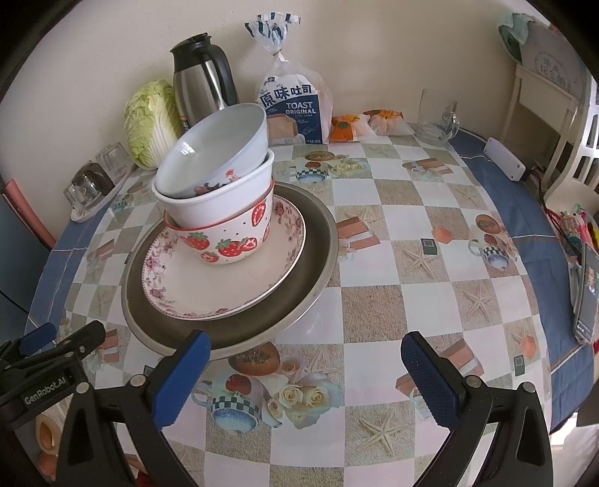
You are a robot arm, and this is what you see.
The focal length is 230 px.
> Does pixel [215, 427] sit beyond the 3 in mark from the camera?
yes
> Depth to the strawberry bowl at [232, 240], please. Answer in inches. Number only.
7.6
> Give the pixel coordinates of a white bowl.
[221, 202]
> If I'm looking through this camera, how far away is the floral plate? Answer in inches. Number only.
9.0
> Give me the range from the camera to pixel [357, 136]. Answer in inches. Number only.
15.3
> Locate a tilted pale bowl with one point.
[221, 150]
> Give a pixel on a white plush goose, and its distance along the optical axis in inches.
no white plush goose visible
